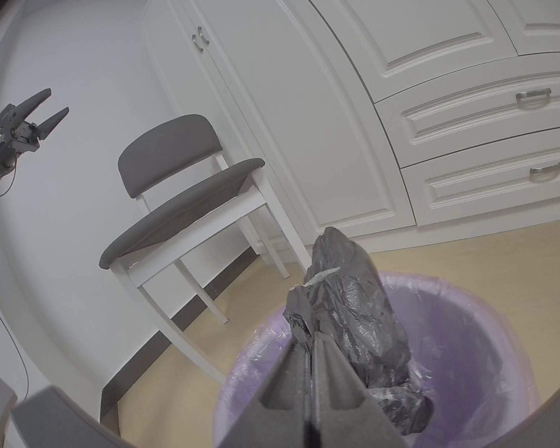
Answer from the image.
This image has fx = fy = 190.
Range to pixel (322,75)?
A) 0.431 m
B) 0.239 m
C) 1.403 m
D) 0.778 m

A)

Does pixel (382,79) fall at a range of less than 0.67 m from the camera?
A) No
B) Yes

B)

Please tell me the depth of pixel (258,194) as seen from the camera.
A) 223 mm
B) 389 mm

B)

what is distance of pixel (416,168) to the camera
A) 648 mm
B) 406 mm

B)

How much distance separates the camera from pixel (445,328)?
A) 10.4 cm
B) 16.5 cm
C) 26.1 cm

A)

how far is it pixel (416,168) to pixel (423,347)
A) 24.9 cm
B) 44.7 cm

B)

